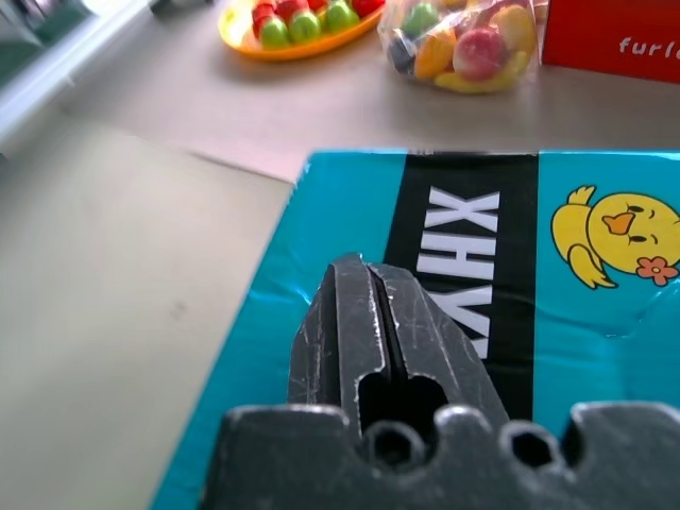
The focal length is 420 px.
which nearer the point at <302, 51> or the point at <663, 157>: the point at <663, 157>
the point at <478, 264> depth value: 109 mm
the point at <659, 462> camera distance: 45 mm
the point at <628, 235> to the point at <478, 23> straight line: 213 mm
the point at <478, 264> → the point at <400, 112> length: 215 mm
